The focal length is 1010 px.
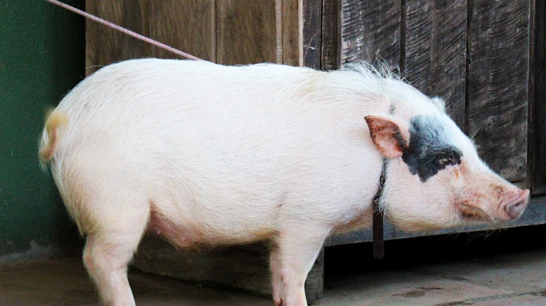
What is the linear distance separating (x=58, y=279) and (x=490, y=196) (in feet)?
6.58

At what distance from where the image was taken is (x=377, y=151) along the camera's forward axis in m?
3.58

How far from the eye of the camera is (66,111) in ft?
11.6

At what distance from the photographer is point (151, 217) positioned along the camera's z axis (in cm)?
356

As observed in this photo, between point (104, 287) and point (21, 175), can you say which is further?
point (21, 175)

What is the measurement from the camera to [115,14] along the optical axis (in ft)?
15.2

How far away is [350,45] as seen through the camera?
4.13 metres

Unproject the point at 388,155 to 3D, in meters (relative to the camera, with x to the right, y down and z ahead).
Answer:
(0.41, 0.01, 3.57)

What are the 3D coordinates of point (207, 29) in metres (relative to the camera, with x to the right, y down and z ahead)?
(-0.27, -0.52, 4.24)

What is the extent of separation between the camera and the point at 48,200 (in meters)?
4.85

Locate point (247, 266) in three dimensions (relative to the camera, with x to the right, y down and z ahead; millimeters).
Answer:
(-109, 480, 4272)

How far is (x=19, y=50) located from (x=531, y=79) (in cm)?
243

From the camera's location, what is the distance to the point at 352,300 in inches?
166

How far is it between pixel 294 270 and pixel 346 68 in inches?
35.8

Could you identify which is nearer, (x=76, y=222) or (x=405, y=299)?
(x=76, y=222)

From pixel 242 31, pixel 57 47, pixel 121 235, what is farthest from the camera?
pixel 57 47

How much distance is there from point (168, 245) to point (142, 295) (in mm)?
366

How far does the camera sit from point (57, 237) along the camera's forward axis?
16.1 feet

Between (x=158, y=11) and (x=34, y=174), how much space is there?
1.02m

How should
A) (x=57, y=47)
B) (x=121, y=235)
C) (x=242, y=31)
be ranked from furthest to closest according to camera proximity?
(x=57, y=47)
(x=242, y=31)
(x=121, y=235)

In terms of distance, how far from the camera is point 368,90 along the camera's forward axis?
3.69 m

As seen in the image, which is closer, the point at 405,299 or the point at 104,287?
the point at 104,287

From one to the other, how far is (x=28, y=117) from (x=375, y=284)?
1801 mm
